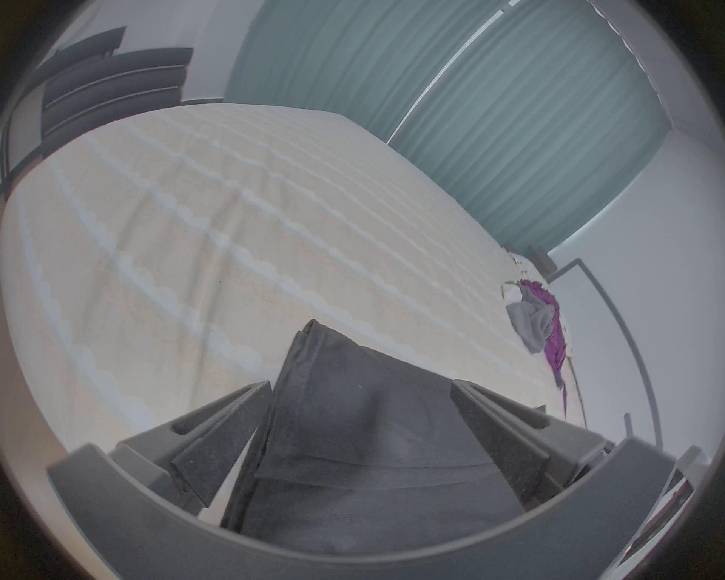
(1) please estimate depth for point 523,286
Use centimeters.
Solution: 56.7cm
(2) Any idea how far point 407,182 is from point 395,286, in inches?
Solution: 22.2in
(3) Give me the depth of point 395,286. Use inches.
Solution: 10.3in
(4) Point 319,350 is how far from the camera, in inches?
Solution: 5.7in
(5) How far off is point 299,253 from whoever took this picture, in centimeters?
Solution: 20.4cm
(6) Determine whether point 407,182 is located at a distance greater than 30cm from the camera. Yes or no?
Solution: yes
